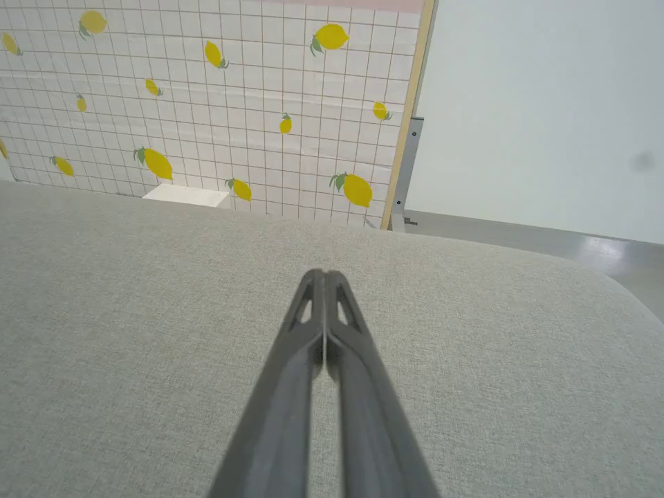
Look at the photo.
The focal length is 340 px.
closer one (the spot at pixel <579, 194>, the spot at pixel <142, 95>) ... The spot at pixel <142, 95>
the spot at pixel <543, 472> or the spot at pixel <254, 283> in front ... The spot at pixel <543, 472>
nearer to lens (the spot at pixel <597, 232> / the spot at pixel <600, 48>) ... The spot at pixel <600, 48>
